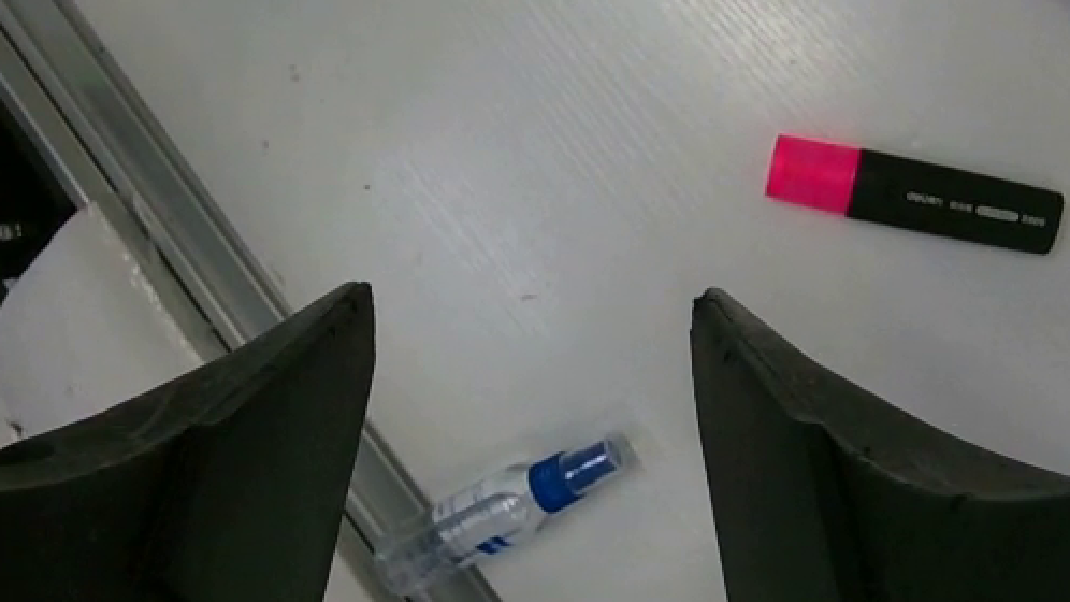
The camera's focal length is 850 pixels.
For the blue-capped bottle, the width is 34 mm.
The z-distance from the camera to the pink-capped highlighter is 314 mm.
